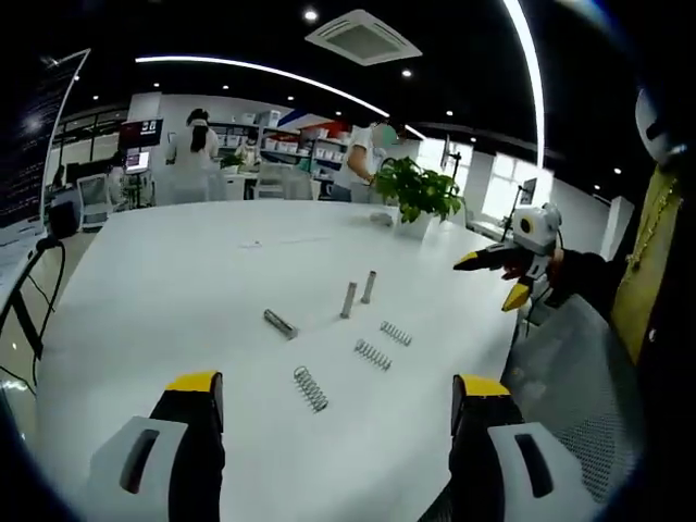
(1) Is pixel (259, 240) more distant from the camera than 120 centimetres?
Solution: nope
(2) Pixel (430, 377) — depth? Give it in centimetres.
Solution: It's roughly 25.9 centimetres from the lens.
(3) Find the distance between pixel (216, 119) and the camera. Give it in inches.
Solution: The camera is 143.8 inches from pixel (216, 119).
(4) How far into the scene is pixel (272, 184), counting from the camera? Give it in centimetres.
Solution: Roughly 282.0 centimetres.
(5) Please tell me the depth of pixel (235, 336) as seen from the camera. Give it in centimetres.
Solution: 26.2 centimetres or so.
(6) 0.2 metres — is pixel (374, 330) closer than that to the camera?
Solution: nope
